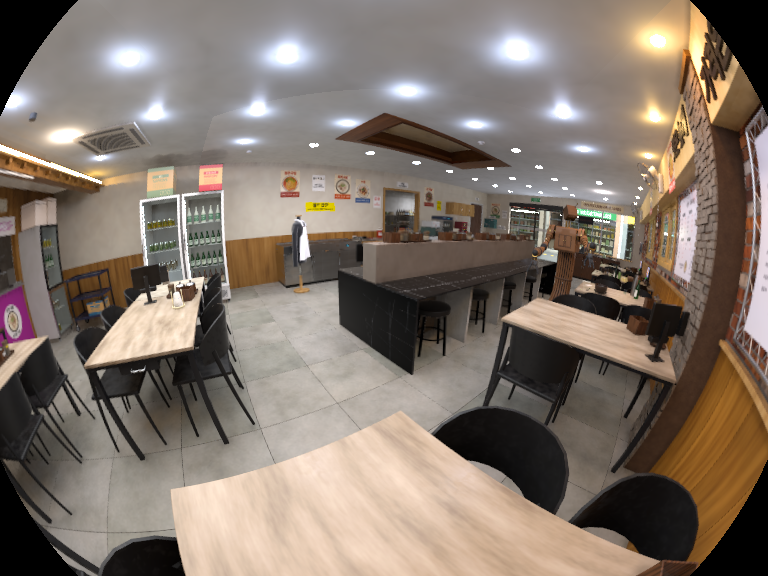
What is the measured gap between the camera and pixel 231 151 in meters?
3.150

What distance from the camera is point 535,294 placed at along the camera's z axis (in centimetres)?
403.3

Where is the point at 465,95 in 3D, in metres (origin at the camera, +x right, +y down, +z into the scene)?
(0.730, -1.725, 1.732)

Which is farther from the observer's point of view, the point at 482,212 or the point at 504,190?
the point at 482,212

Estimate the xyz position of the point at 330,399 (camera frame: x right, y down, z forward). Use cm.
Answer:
(-40.4, 84.2, 175.9)

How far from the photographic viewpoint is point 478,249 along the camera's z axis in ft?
10.679

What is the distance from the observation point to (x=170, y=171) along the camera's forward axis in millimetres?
2561

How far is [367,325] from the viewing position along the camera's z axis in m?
2.564

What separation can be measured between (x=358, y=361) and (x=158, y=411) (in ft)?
6.129

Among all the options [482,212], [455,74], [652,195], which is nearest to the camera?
[455,74]

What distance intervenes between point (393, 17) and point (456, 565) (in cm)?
208.0

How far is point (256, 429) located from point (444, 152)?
538.2 cm

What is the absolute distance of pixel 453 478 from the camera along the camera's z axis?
475 millimetres

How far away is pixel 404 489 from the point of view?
1.486 ft

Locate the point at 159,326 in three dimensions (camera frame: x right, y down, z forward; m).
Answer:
(-1.400, 0.240, 1.130)

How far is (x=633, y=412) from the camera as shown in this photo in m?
1.201

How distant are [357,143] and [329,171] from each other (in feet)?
6.078

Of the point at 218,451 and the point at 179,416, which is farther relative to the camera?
the point at 179,416

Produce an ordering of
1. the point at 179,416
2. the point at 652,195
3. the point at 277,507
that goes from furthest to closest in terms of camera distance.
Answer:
the point at 652,195
the point at 179,416
the point at 277,507

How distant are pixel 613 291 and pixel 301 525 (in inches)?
135.54

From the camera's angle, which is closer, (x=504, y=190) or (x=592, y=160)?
(x=592, y=160)

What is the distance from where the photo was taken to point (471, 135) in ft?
9.184

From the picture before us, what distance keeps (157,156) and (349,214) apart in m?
4.264
